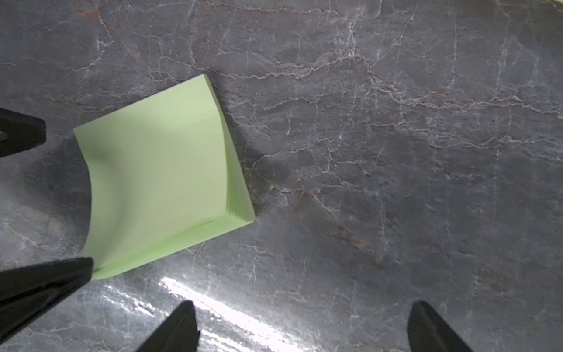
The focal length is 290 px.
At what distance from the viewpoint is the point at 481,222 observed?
141 mm

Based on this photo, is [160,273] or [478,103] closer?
[478,103]

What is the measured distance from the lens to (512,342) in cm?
13.9

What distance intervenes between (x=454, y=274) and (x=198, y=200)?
0.129m

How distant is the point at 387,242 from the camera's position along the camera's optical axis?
0.149 metres

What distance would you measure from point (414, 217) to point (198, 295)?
4.65 inches

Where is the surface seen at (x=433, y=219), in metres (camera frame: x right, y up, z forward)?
(0.077, -0.020, 0.145)

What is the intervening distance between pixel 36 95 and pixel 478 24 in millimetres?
253

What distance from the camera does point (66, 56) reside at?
7.08 inches

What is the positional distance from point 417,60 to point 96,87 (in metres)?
0.182

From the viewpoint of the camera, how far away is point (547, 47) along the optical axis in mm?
137

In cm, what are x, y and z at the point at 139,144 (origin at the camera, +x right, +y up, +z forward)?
(-7.5, 1.7, 16.2)

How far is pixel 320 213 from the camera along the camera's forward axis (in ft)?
0.506

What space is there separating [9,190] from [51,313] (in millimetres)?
70

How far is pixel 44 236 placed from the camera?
179 mm

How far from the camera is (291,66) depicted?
6.20 inches

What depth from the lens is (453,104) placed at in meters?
0.144

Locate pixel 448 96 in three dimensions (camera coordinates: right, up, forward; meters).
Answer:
(0.086, 0.038, 0.144)

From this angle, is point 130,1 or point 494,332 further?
point 130,1

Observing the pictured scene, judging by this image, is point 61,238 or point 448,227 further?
point 61,238

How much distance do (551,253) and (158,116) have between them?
0.208m
